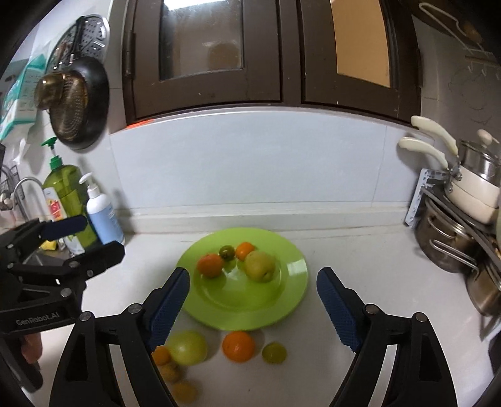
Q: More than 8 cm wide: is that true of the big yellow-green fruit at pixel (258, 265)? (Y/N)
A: N
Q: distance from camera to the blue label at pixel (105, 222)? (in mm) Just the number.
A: 323
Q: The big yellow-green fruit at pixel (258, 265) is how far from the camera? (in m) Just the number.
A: 0.280
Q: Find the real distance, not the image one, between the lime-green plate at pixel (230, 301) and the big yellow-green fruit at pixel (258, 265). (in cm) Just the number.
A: 7.1
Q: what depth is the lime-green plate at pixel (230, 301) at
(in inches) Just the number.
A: 10.7
